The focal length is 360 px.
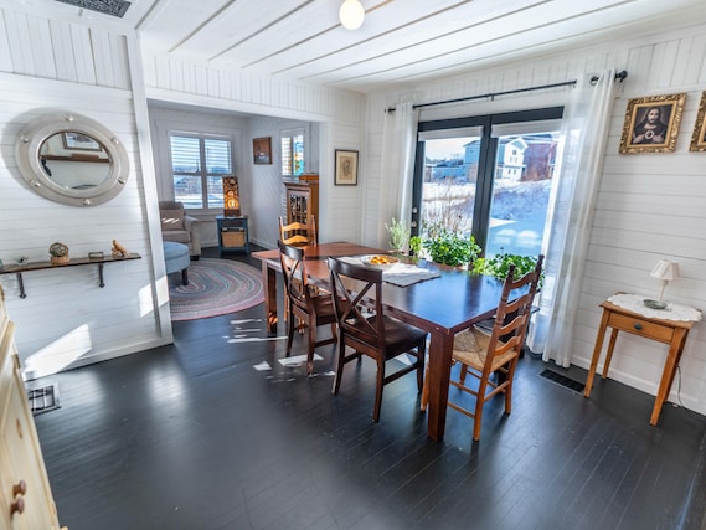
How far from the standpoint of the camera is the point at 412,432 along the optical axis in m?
2.10

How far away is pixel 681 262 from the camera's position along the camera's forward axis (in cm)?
227

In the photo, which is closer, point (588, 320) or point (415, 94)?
point (588, 320)

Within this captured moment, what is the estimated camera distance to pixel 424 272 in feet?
8.91

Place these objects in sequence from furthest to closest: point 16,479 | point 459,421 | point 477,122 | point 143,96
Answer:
point 477,122, point 143,96, point 459,421, point 16,479

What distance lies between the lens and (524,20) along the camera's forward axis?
6.97 feet

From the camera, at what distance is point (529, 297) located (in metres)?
2.02

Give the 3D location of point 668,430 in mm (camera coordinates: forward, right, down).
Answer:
(2137, 1962, 1026)

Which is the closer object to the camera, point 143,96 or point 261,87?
point 143,96

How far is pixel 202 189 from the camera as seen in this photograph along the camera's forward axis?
6.89m

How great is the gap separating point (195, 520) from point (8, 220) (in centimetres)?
222

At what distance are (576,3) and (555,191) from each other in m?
1.26

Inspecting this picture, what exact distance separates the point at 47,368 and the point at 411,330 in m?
2.62

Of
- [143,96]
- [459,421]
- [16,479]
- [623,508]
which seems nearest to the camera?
[16,479]

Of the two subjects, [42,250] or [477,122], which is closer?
[42,250]

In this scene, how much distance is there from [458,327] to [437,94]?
273cm

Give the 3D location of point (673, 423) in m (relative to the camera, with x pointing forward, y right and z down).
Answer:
(2.19, 2.04, 1.01)

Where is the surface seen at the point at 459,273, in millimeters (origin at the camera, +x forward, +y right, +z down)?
(2728, 832, 67)

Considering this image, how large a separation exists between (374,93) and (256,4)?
2.34 metres

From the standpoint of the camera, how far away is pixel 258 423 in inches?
85.3

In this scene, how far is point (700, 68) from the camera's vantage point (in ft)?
6.86

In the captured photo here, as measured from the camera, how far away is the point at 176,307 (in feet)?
12.9

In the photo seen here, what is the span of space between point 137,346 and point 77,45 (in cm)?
219
